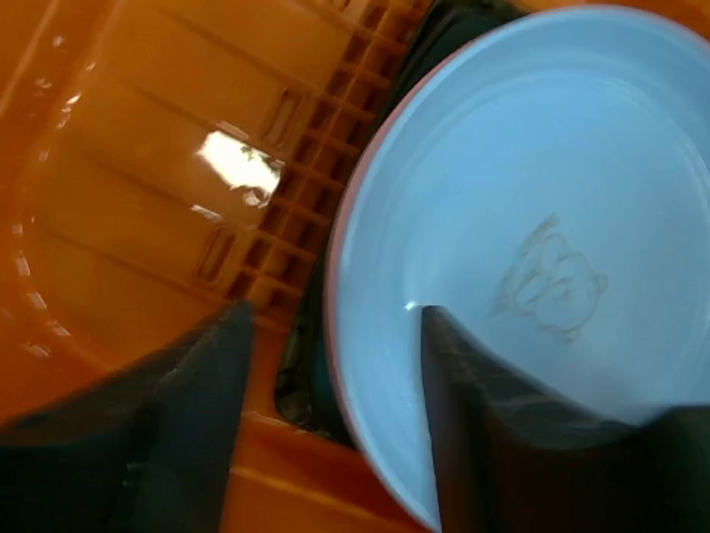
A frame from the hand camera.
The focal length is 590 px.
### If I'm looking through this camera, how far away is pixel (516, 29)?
18.9 centimeters

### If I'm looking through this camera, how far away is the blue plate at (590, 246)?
23.0 centimeters

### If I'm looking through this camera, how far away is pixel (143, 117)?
23.0 centimeters

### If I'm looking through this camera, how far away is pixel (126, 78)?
22.7 centimeters

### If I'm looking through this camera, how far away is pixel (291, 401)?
22.7 centimeters

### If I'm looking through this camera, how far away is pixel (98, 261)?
23.2 centimeters

